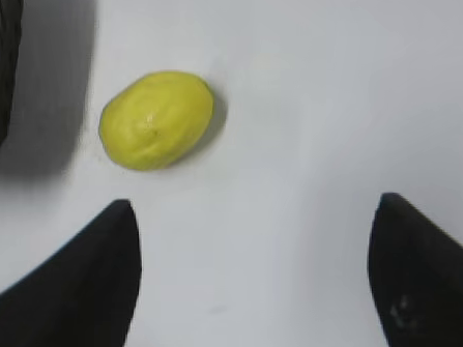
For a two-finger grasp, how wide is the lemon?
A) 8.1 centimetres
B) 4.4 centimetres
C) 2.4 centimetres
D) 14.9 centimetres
A) 8.1 centimetres
